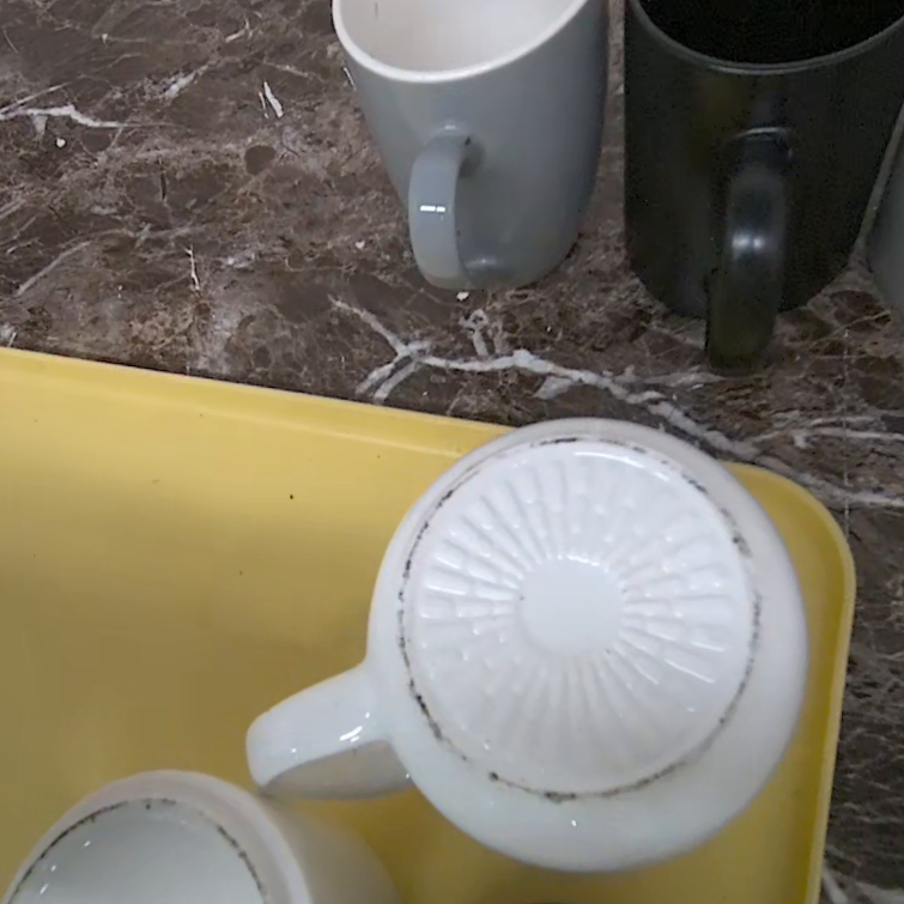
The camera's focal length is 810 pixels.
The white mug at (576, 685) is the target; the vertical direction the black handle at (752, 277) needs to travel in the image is down.
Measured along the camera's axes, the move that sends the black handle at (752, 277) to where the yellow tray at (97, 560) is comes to 21 centimetres left, 7 centimetres down and 10 centimetres forward.
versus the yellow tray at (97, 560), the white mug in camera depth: closer
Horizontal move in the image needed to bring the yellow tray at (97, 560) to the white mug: right.
